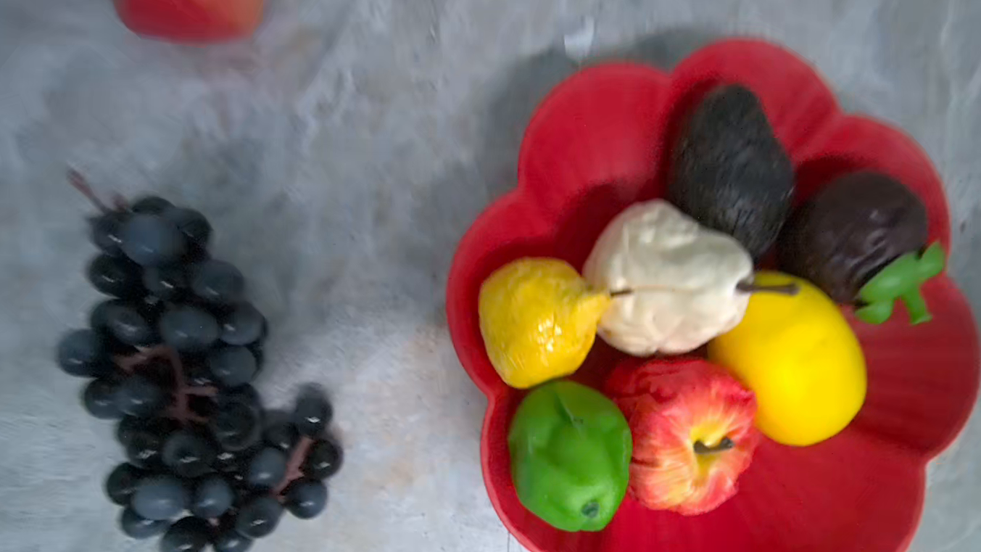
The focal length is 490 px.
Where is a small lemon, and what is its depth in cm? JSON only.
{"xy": [541, 309], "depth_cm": 19.7}
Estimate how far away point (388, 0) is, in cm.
26.3
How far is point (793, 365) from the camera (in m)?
0.212
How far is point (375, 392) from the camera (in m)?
0.257
